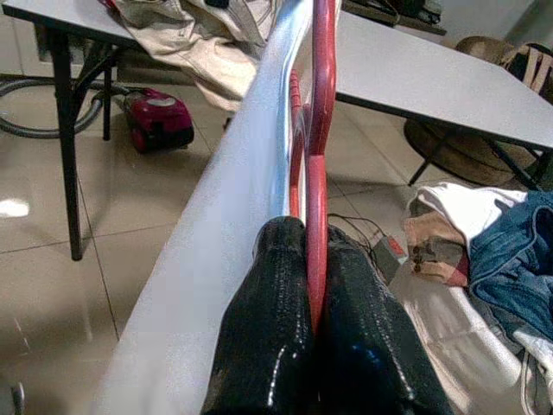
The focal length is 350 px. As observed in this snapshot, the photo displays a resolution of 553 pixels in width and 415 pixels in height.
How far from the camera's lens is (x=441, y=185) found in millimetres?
552

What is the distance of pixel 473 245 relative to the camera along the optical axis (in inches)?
18.13

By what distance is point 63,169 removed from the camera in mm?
853

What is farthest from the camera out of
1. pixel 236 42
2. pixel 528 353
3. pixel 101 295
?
pixel 101 295

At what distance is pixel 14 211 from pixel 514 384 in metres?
1.333

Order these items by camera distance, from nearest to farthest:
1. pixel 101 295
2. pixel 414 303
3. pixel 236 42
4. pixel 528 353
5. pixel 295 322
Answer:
1. pixel 295 322
2. pixel 528 353
3. pixel 414 303
4. pixel 236 42
5. pixel 101 295

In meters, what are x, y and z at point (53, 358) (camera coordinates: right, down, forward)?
(-0.551, 0.380, 0.855)

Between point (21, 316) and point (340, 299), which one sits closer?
point (340, 299)

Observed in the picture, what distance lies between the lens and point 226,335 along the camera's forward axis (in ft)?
0.198

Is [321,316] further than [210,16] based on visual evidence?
No

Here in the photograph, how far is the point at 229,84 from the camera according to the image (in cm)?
64.5

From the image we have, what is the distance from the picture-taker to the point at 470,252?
1.524 feet

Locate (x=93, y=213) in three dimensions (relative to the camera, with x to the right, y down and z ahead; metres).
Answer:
(-0.630, 0.034, 1.194)

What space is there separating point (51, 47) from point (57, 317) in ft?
2.248

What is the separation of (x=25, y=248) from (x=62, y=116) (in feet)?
1.713

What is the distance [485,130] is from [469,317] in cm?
62.9

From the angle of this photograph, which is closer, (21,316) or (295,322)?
(295,322)

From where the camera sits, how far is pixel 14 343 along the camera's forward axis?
2.805ft

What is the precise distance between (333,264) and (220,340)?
0.026 meters

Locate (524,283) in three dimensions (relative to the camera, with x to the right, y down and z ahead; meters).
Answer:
(0.291, 0.093, 0.407)

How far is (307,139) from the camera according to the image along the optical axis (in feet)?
0.250

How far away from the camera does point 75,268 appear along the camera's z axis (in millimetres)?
1036

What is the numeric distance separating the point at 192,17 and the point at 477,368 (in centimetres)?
69.0
